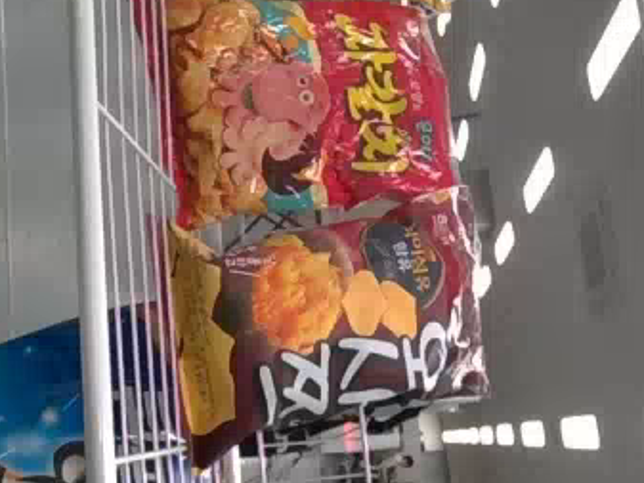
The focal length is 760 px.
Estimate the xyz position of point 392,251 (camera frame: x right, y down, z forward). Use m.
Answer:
(0.046, 0.007, 0.507)

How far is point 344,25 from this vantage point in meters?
0.559

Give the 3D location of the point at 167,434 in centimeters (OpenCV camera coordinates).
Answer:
(-8.8, 11.0, 41.7)

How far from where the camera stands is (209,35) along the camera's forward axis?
1.677 feet

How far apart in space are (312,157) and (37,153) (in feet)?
0.962

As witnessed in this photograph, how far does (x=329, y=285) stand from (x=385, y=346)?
0.184 ft

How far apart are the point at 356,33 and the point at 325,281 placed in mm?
199

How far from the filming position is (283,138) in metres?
0.510

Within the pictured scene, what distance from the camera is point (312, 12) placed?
554mm

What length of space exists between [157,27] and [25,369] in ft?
0.800

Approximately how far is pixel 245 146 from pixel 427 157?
5.51 inches

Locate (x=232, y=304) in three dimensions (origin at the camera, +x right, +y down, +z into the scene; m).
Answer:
(-0.053, 0.038, 0.442)

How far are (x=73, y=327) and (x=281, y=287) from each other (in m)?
0.146

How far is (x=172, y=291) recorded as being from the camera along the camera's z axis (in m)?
0.450

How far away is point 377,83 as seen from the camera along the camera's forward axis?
55.1cm

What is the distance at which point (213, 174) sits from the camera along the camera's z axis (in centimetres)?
49.3

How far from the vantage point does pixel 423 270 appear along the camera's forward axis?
51.6 cm

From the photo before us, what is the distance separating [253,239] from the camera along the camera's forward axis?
1.648 feet
